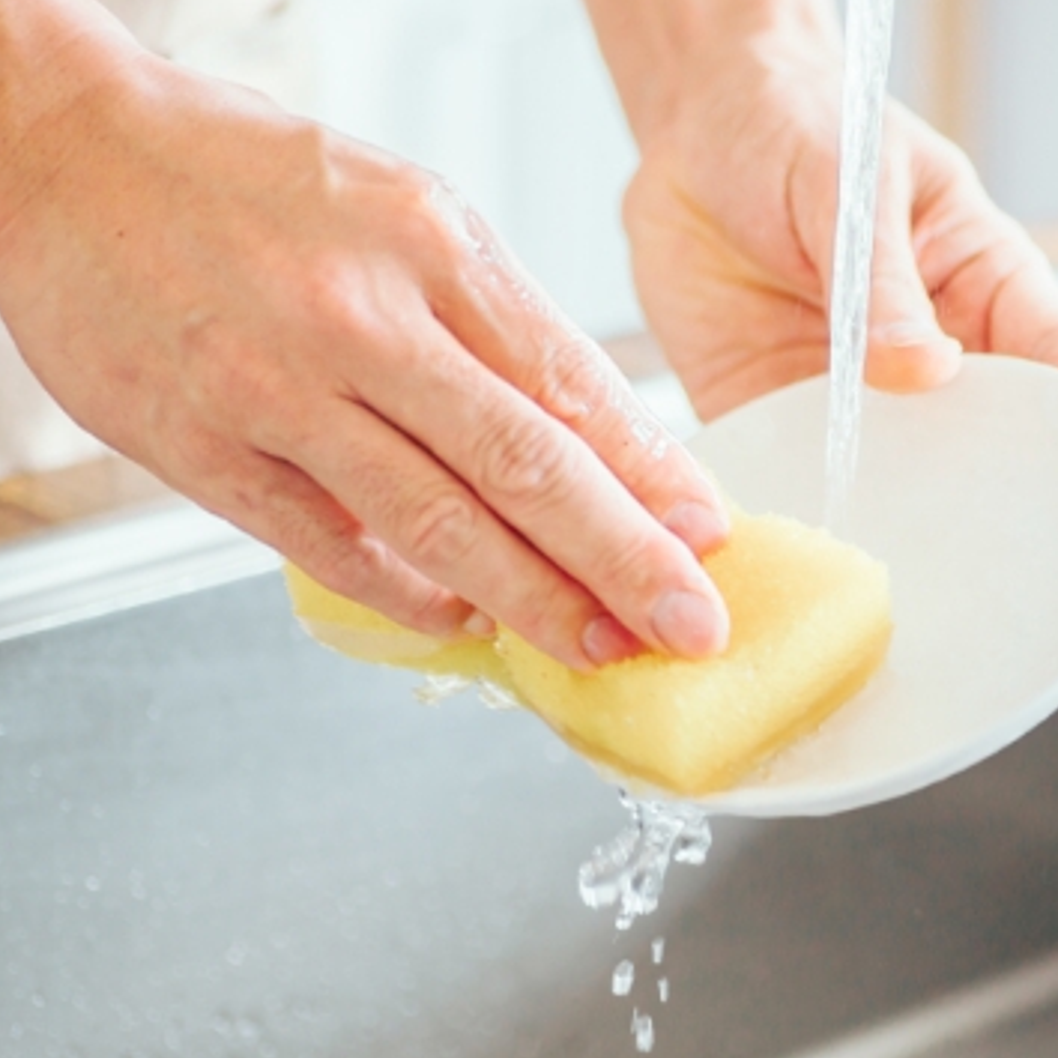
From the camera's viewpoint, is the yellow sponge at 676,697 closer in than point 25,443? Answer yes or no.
yes
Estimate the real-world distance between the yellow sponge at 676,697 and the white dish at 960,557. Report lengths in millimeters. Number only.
103
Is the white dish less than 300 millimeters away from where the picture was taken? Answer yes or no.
no
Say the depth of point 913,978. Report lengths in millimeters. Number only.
885
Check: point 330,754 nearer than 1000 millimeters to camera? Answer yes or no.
yes
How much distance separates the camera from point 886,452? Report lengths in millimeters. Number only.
774
